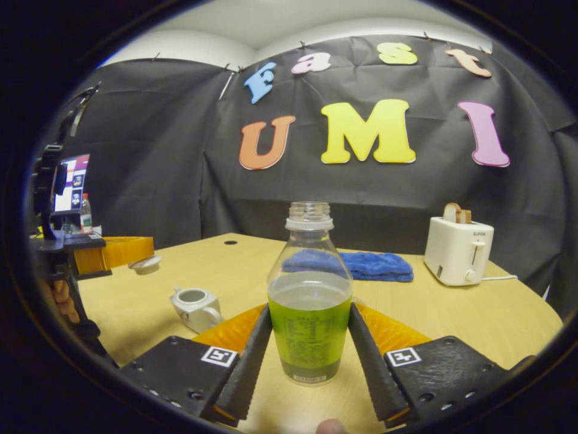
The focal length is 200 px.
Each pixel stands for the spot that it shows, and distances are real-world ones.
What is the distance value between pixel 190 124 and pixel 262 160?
0.639m

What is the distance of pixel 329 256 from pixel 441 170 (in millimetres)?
623

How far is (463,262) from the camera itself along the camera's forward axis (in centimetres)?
26.9

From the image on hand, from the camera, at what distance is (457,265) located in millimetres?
280

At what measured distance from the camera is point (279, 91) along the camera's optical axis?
0.871 m

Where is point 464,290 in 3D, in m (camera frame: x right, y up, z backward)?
(0.381, -0.185, -0.259)

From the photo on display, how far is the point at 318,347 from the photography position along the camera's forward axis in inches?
4.20

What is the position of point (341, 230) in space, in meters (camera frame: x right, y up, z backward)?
(0.191, -0.056, -0.683)

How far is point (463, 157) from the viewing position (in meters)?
0.411

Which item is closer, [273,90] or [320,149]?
[320,149]

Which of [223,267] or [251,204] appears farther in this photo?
[251,204]

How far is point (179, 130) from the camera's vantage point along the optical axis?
36.27 inches

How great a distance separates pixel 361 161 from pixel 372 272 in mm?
446

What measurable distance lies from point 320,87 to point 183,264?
3.355ft

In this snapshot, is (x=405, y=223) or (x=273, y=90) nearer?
(x=405, y=223)

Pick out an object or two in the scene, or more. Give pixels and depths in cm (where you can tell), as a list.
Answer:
- white toaster (458, 250): 28.0 cm
- white teapot (194, 307): 19.5 cm
- teapot lid (144, 264)
- water bottle (309, 301)
- folded blue towel (374, 265): 43.1 cm
- wooden table (468, 313)

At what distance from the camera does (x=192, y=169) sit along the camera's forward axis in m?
1.054

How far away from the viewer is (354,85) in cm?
64.6
